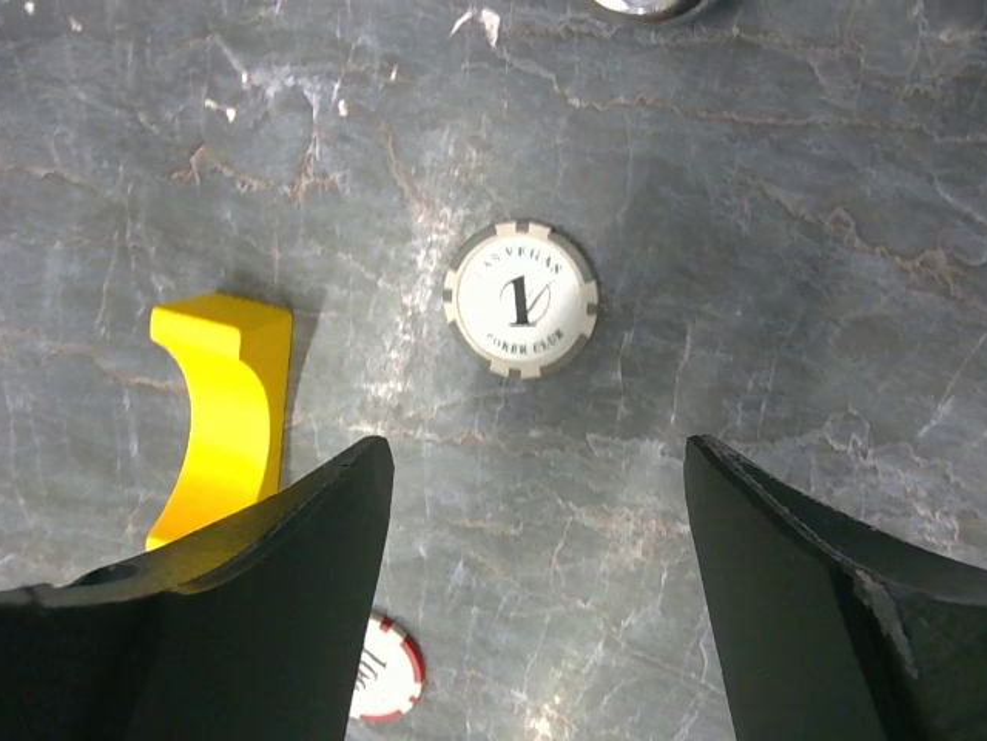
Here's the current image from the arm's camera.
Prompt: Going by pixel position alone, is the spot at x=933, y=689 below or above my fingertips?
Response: In the frame, the spot at x=933, y=689 is below the fingertips.

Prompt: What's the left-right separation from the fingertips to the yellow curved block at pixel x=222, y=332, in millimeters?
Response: That's 77mm to the left.

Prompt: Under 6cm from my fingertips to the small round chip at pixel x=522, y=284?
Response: Yep

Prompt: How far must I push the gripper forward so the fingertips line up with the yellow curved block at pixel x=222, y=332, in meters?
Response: Roughly 0.029m ahead of the tips.

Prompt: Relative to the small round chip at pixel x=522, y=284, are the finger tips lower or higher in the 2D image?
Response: In the 2D image, the finger tips appear lower than the small round chip at pixel x=522, y=284.

